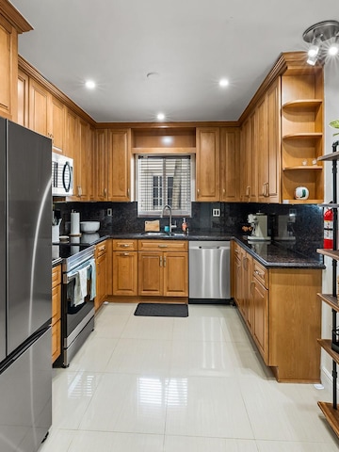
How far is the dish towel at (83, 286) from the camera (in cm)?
300.4
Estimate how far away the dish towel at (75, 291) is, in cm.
279.3
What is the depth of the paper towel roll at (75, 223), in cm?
428.9
